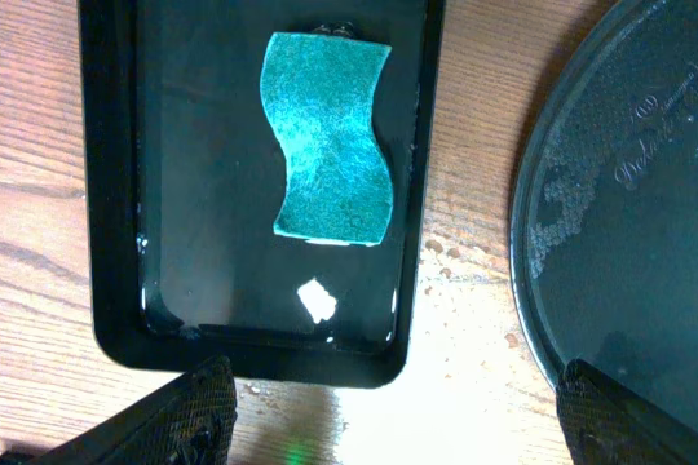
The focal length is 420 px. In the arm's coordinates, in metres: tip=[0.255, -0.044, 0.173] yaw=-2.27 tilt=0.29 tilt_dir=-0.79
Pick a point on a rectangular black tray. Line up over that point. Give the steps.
Rectangular black tray: at (197, 275)
Where the gripper would land: (388, 237)
Gap right in the image ≈ -0.126 m
Gap up in the image ≈ -0.027 m
Image right, in the arm's axes = (cos(yaw), sin(yaw)) = (cos(-2.27), sin(-2.27)) = (-0.644, -0.765)
Image up, in the arm's axes = (-sin(yaw), cos(yaw)) = (0.765, -0.644)
Move = gap right × image right + gap up × image up = -0.126 × (-0.644, -0.765) + (-0.027) × (0.765, -0.644) = (0.060, 0.114) m
Goal = tip + move = (0.255, -0.044) + (0.060, 0.114) = (0.315, 0.070) m
Length of the move = √(0.060² + 0.114²) = 0.129 m
Lined up before the move (within 0.02 m)? 0.129 ≥ 0.02, so no
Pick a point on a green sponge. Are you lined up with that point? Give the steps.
Green sponge: at (321, 69)
Where the gripper would land: (388, 237)
Gap right in the image ≈ -0.037 m
Gap up in the image ≈ 0.098 m
Image right, in the arm's axes = (cos(yaw), sin(yaw)) = (cos(-2.27), sin(-2.27)) = (-0.644, -0.765)
Image up, in the arm's axes = (-sin(yaw), cos(yaw)) = (0.765, -0.644)
Move = gap right × image right + gap up × image up = -0.037 × (-0.644, -0.765) + 0.098 × (0.765, -0.644) = (0.099, -0.035) m
Goal = tip + move = (0.255, -0.044) + (0.099, -0.035) = (0.354, -0.079) m
Length of the move = √(0.099² + (-0.035)²) = 0.105 m
Lined up (within 0.02 m)? 0.105 ≥ 0.02, so no
